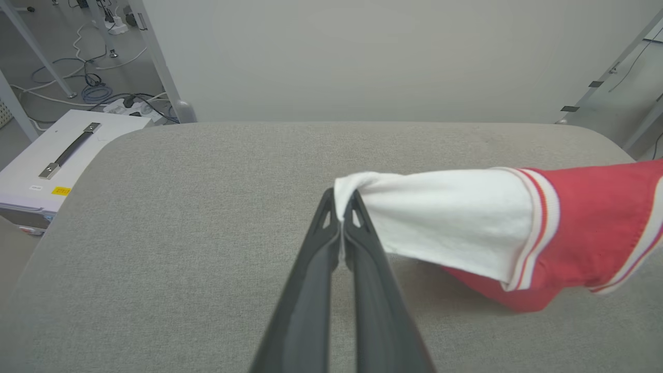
**Between the point at [516, 17] and the point at [222, 126], what's closest to the camera?**
the point at [222, 126]

**Between the point at [68, 292] and the point at [275, 146], what's closest to the camera?**
the point at [68, 292]

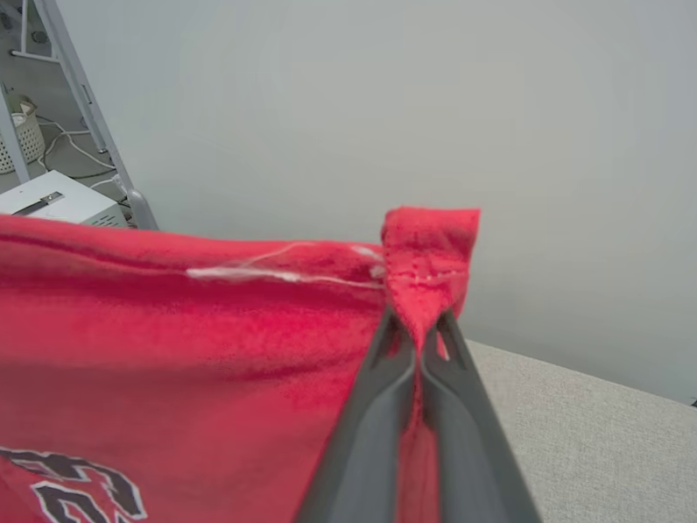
**Between the point at [512, 201] and the point at [165, 48], what's closest to the camera?**
the point at [512, 201]

**Between the point at [425, 192] and the point at [63, 104], what's closest to the camera?**
the point at [425, 192]

